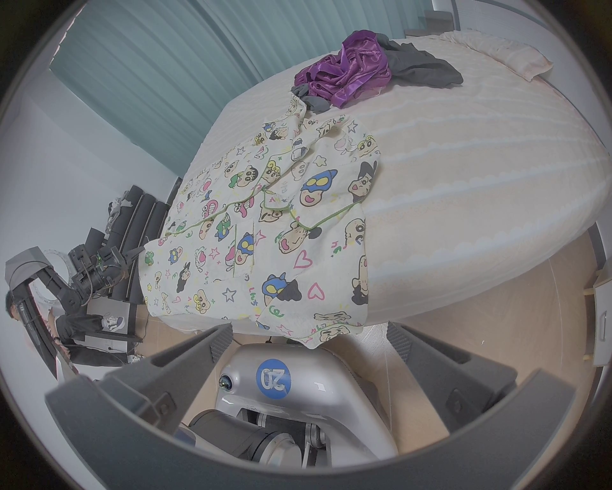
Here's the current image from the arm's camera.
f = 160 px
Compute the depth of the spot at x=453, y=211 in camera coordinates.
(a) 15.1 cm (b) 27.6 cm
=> a
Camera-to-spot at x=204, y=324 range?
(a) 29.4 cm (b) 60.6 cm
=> a
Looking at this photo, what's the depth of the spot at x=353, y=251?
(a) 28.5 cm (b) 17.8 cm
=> b
